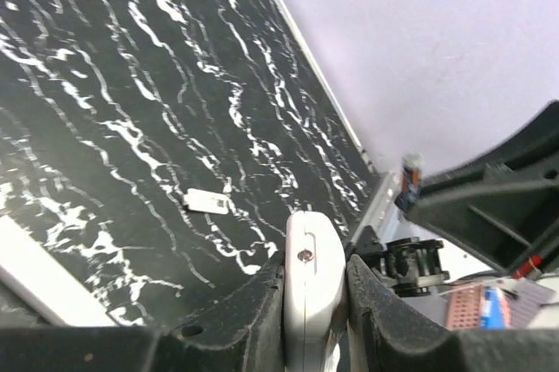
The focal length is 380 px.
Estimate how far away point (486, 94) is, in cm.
66.1
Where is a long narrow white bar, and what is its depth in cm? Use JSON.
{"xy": [1, 246], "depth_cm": 25.6}
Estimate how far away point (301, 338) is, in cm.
11.1
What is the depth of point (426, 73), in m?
0.680
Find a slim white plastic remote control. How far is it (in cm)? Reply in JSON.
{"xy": [315, 307], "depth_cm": 10.9}
